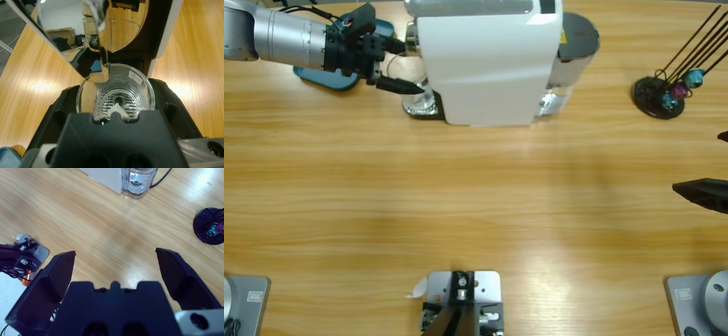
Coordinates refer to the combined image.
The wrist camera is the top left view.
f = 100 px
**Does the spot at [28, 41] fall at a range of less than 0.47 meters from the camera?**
Yes.

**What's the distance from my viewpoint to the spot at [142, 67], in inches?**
4.4

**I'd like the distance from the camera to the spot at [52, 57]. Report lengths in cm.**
28.5

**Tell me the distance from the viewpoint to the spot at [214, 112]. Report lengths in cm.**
17.3

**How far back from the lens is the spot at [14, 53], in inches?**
12.7

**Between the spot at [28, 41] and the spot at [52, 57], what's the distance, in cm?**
13.2

